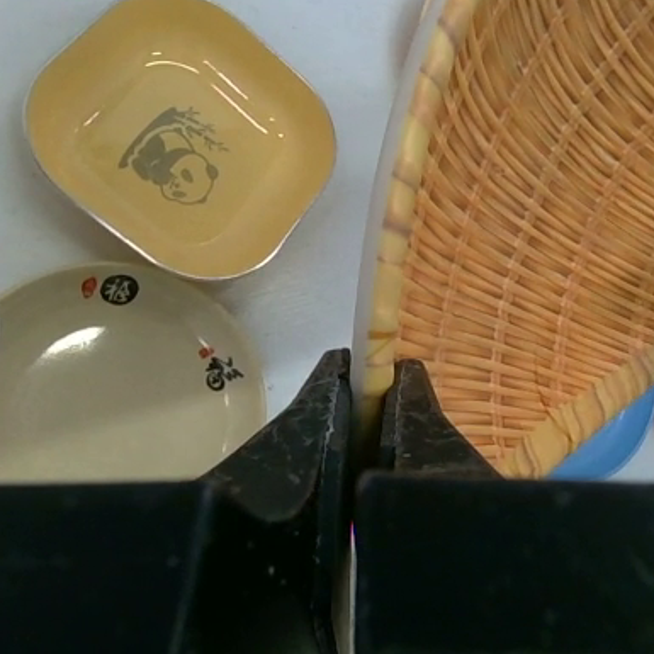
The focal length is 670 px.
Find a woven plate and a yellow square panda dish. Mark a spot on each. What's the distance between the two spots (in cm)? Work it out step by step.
Woven plate: pixel (552, 260), depth ~ 22.5 cm
Yellow square panda dish: pixel (170, 124), depth ~ 37.9 cm
Gap across the image ~ 20.2 cm
Depth gap = 37.9 - 22.5 = 15.4 cm
Straight-line distance = sqrt(gap across the image**2 + depth gap**2) = sqrt(20.2**2 + 15.4**2) = 25.4 cm
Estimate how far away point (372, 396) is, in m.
0.120
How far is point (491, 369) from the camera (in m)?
0.204
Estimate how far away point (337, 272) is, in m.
0.417
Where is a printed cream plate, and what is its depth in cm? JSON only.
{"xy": [126, 379], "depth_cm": 33.9}
